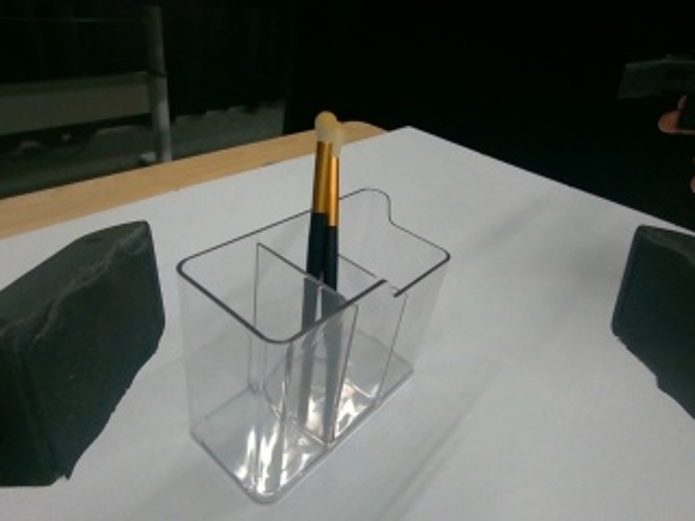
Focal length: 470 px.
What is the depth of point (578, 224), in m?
0.514
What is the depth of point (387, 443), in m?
0.246
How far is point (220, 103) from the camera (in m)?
2.619
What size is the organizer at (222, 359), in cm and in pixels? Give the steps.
Physical span ≈ 14.5 cm
Opposite edges: (190, 417), (399, 224)
Span in the image = √((399 − 190)² + (417 − 224)²) = 284 px
